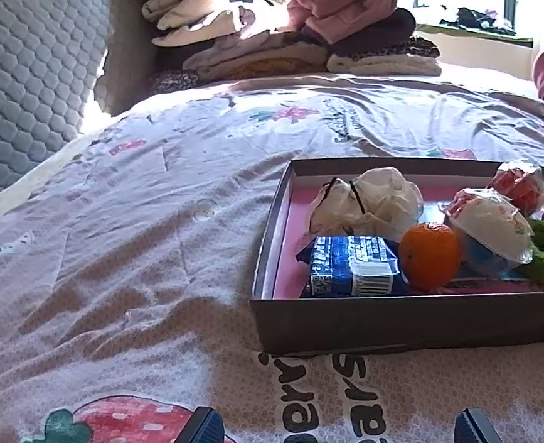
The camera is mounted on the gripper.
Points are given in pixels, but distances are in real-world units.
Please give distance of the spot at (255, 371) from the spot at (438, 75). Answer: approx. 128.1 cm
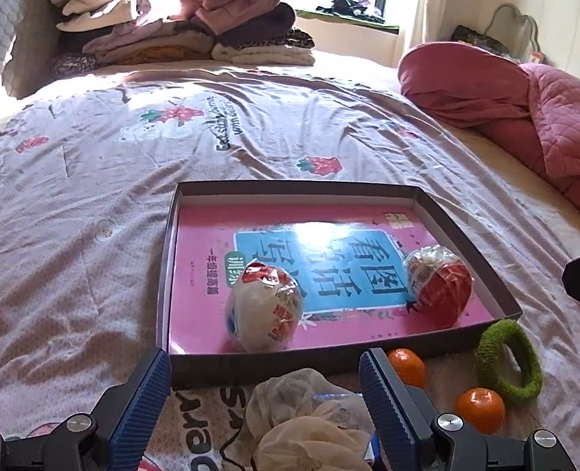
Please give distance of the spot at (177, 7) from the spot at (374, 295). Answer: approx. 132.0 cm
